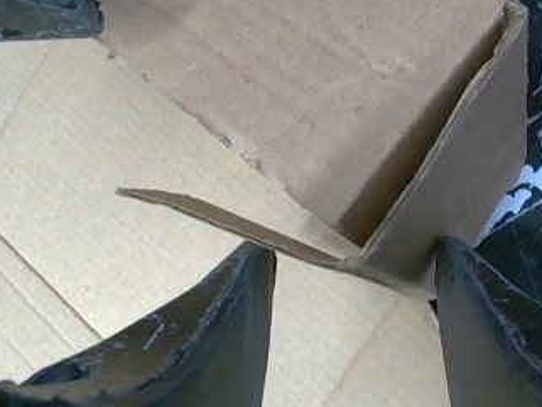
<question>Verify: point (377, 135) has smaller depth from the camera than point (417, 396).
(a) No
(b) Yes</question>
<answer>(b)</answer>
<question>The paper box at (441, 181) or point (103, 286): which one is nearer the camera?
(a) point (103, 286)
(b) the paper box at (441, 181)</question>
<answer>(b)</answer>
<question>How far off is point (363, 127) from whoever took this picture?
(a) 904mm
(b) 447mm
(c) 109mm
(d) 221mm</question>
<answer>(c)</answer>
